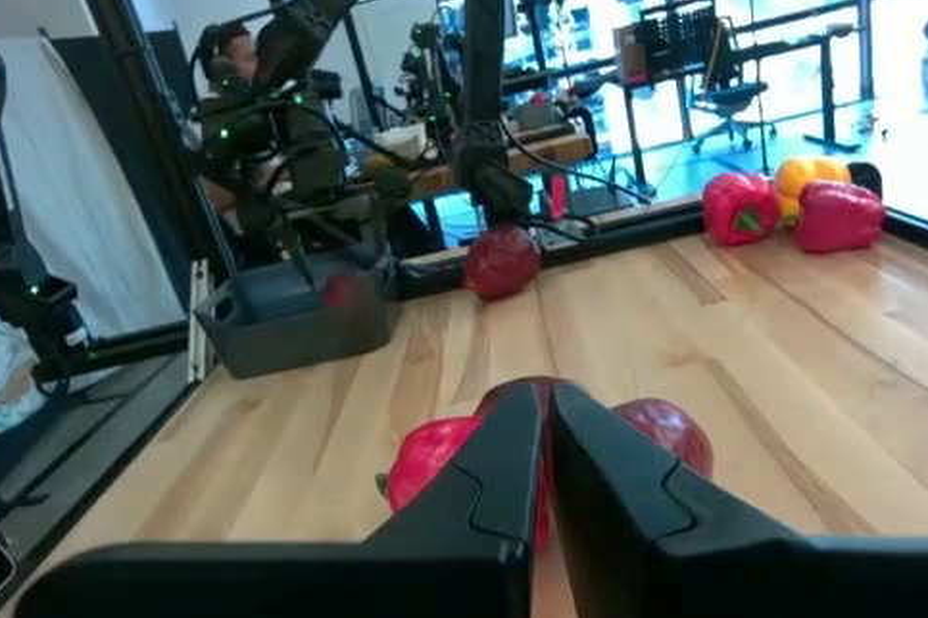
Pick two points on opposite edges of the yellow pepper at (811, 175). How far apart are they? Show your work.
Physical size ~ 6.9 cm
Edges: (779, 201), (832, 160)
Size in pixels = sqrt((832 - 779)**2 + (201 - 160)**2) = 67 px
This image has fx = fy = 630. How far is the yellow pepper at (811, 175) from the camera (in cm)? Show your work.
Distance = focal length * physical size / size in pixels = 630 * 6.9 / 67 = 64.9 cm
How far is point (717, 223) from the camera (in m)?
0.687
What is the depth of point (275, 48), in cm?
62.4
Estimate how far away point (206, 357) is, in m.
0.703
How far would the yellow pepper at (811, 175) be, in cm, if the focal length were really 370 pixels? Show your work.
Distance = focal length * physical size / size in pixels = 370 * 6.9 / 67 = 38.1 cm
